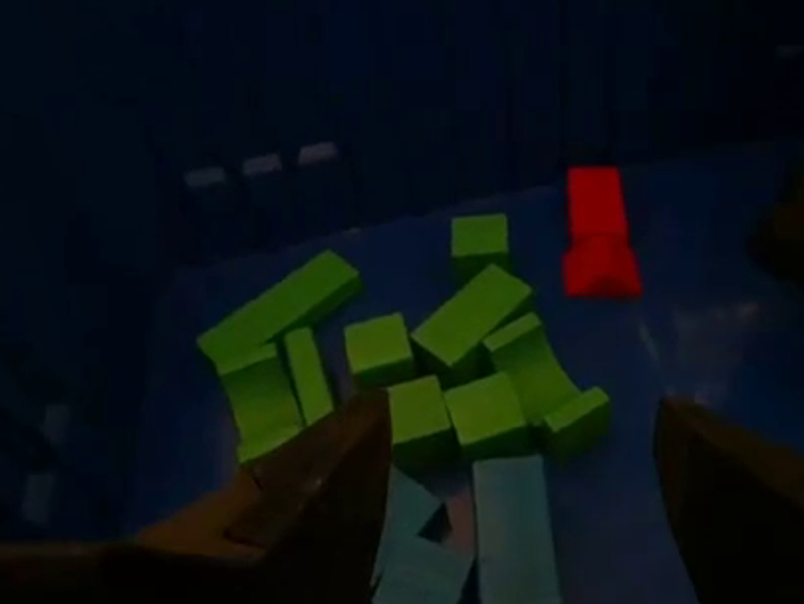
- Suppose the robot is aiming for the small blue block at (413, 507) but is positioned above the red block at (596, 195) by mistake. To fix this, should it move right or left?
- left
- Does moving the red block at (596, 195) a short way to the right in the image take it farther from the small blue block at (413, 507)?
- yes
